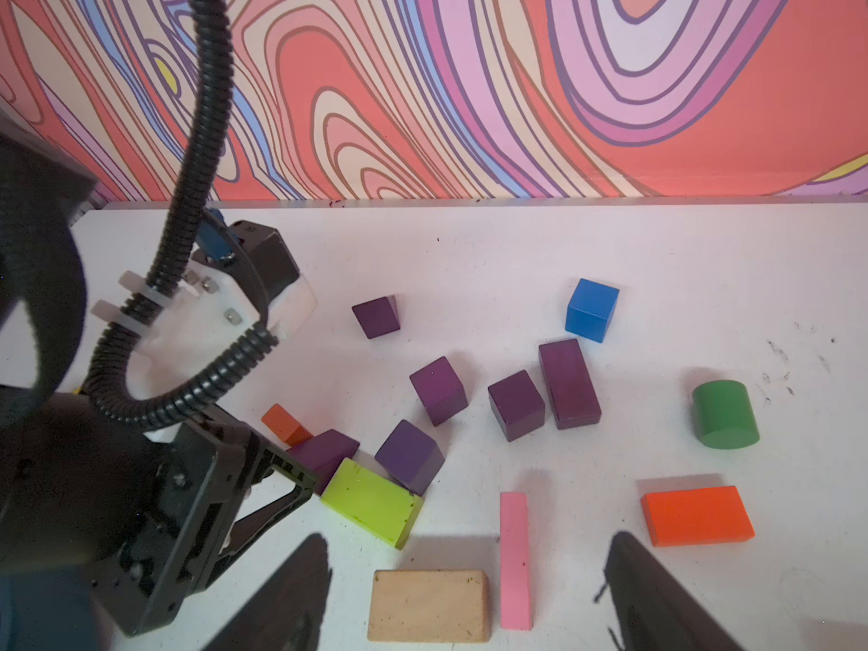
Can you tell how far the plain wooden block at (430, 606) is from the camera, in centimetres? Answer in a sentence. That's 19.6 cm.
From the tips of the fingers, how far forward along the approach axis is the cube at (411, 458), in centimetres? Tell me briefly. Still 12.2 cm.
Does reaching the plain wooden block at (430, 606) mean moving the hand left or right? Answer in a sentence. I'd say left.
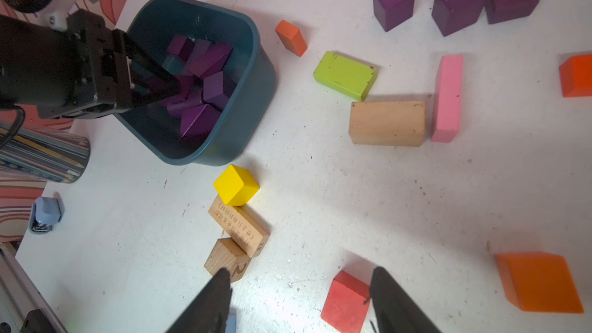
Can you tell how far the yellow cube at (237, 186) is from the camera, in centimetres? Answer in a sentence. That's 22.9 cm.
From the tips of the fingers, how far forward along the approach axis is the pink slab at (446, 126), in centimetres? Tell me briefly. Still 10.2 cm.
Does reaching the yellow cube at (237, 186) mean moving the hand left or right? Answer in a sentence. I'd say left.
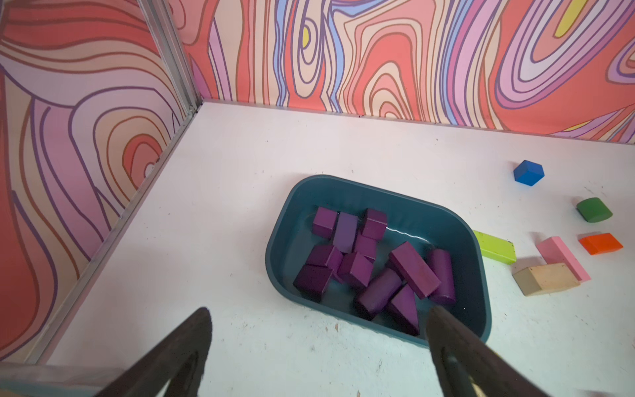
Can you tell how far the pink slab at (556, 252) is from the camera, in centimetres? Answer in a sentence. That's 32.4 cm.
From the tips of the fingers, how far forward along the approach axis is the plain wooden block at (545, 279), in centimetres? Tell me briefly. Still 15.0 cm.
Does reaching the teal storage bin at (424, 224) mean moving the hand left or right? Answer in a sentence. I'd say right.
